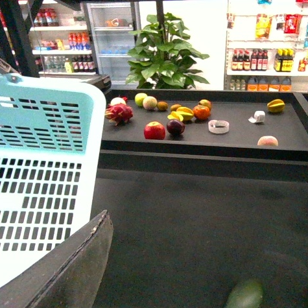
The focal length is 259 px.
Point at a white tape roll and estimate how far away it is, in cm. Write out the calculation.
Pixel: (219, 126)
Edges: (208, 127), (229, 127)
Apparent span = 229 − 208 = 21 px
Real span ≈ 9.5 cm
Depth = focal length × real span ÷ apparent span = 259 × 9.5 ÷ 21 = 117.2 cm
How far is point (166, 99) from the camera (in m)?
1.600
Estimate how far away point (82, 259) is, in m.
0.076
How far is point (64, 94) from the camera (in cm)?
35.4
